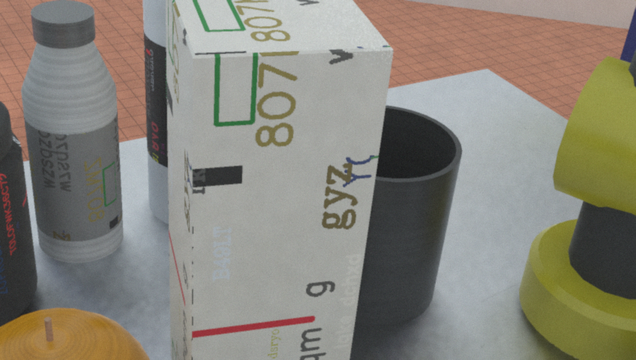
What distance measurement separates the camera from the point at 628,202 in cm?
40.1

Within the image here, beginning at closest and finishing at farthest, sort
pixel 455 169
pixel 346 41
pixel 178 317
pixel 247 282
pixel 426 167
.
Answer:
1. pixel 346 41
2. pixel 247 282
3. pixel 178 317
4. pixel 455 169
5. pixel 426 167

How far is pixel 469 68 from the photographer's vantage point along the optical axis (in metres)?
2.63

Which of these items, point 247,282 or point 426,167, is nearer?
point 247,282

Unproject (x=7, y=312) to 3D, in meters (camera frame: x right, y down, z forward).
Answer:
(-0.152, 0.065, 0.418)

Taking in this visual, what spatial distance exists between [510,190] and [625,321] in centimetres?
16.9

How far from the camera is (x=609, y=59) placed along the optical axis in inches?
16.40

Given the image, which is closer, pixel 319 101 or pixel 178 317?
pixel 319 101

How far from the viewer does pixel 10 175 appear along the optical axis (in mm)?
390

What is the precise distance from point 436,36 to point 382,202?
249.6cm

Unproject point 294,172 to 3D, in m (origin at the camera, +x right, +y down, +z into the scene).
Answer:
(-0.008, -0.002, 0.298)

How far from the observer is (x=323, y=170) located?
0.30m

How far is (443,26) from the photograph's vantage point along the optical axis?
2904 mm

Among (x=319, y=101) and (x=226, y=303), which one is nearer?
(x=319, y=101)

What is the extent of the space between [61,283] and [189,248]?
176 mm

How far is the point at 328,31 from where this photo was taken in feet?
0.95

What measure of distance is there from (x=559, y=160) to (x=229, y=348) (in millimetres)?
185

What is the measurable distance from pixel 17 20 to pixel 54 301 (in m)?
2.41

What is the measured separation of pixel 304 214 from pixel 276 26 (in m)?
0.07

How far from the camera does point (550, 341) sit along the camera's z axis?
1.462 feet

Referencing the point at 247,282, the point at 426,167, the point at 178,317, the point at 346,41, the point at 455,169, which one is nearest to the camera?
the point at 346,41

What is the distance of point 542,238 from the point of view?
1.544 ft

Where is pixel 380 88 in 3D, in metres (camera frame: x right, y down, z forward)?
(0.021, -0.031, 0.289)
